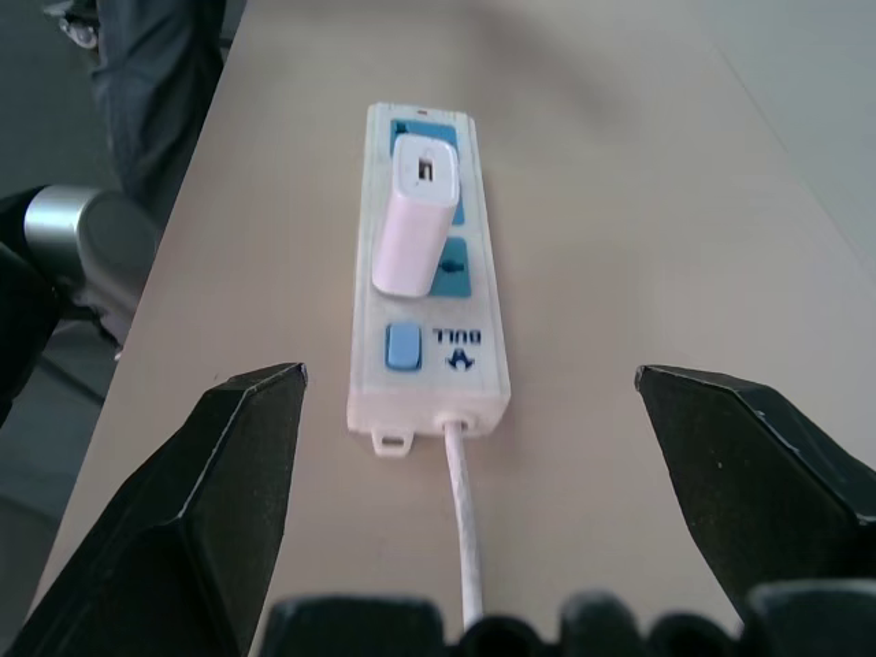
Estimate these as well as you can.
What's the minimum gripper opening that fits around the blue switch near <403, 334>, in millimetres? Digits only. 12
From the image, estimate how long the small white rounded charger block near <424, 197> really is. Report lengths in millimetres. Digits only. 55
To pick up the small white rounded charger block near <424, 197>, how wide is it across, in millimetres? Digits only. 21
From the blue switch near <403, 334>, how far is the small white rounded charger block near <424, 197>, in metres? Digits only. 0.047
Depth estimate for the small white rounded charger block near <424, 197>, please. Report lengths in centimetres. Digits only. 16.9
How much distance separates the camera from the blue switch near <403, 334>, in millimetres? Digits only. 185
